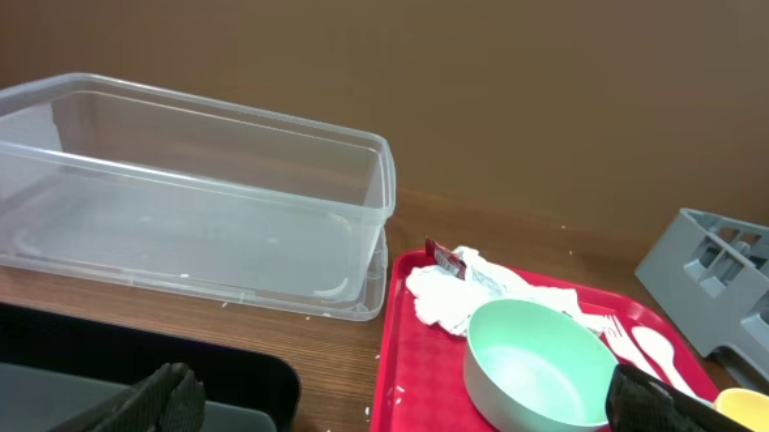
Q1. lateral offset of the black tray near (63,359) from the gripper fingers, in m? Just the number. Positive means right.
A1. -0.21

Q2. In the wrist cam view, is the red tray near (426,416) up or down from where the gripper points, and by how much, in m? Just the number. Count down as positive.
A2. 0.17

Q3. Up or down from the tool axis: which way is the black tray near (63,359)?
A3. down

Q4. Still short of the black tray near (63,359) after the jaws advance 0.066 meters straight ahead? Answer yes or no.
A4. Yes

